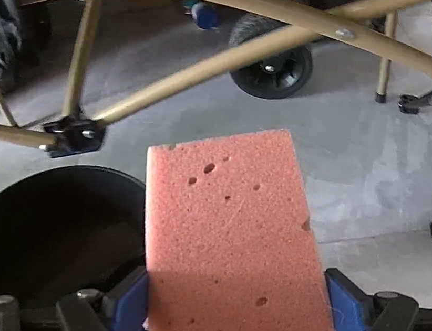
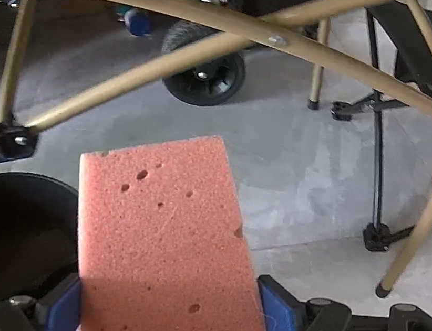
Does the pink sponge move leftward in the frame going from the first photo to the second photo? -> yes
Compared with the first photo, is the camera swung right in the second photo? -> yes
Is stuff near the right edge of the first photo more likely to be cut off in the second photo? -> no
